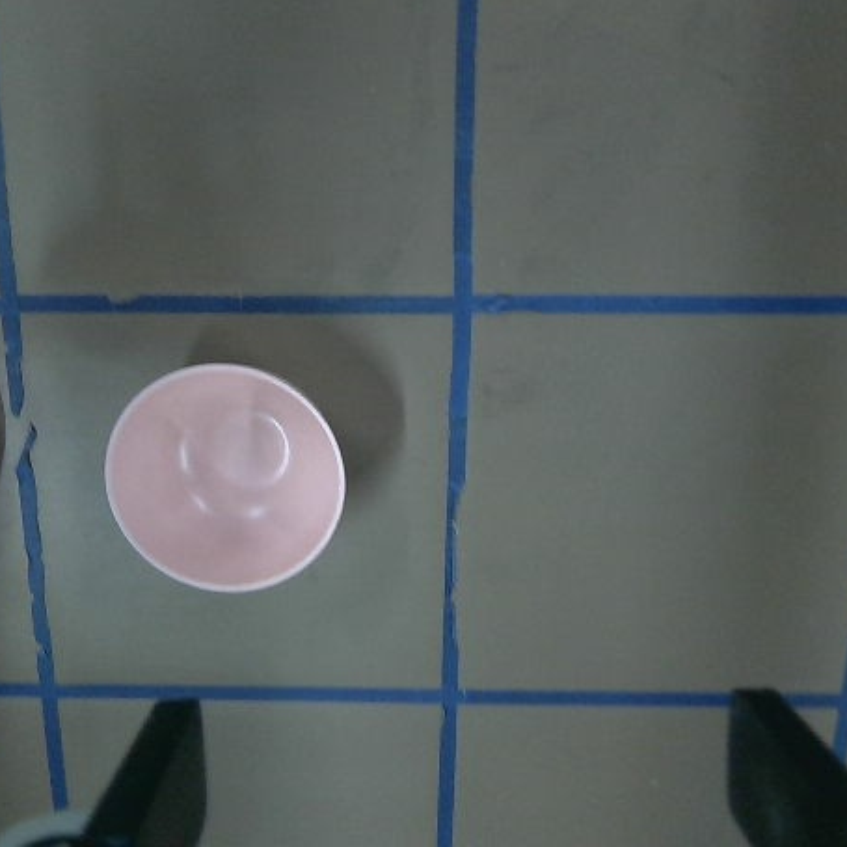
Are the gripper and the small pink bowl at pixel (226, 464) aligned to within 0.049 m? no
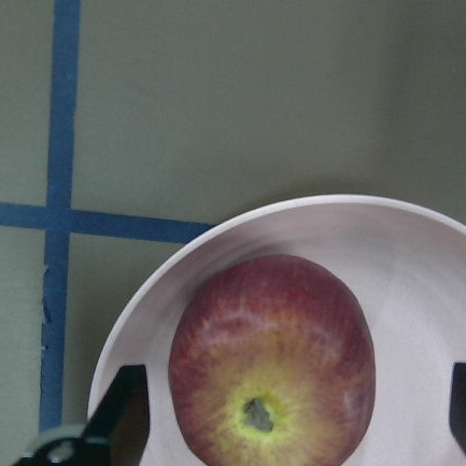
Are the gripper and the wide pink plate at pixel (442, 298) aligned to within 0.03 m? no
